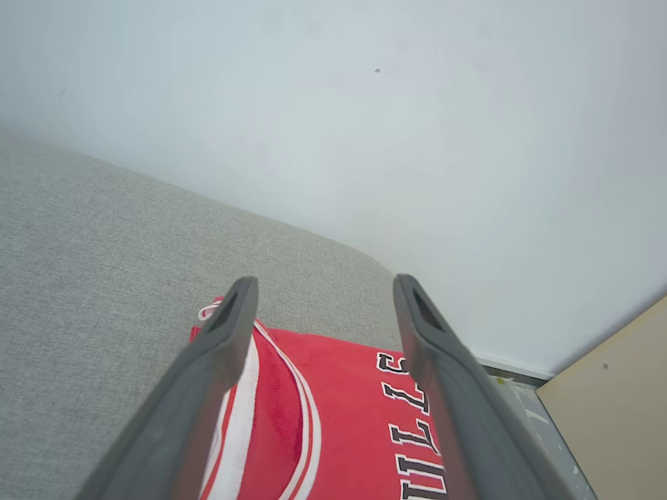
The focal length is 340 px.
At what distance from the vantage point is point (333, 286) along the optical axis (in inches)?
14.67

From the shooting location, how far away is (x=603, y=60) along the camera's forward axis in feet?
1.586

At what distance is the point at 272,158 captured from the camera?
0.530 m

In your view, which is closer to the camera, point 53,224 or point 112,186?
point 53,224

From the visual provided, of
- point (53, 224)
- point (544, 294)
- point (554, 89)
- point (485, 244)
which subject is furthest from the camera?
point (544, 294)

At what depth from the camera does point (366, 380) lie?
24.8 cm

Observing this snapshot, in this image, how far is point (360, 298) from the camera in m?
0.383

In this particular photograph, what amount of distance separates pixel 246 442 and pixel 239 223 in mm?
257

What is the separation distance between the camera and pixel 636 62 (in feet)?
1.595

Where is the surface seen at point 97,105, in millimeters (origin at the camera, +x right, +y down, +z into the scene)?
(-322, -197, 468)

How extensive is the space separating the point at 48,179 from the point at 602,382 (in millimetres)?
1118

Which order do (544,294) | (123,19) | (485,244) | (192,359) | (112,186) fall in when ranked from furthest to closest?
(544,294)
(485,244)
(123,19)
(112,186)
(192,359)

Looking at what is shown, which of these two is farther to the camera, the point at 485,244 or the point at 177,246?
the point at 485,244

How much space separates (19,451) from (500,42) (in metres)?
0.619

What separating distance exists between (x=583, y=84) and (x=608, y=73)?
0.125ft

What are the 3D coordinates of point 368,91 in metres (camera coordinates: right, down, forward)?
(0.049, -0.223, 0.490)

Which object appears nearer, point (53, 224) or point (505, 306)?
point (53, 224)

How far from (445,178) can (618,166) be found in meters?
0.306

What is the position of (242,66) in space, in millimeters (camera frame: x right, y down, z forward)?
(-120, -242, 460)

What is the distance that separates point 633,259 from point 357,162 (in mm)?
655

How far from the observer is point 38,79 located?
0.442 meters

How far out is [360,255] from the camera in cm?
47.6

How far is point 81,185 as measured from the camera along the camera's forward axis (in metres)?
0.307
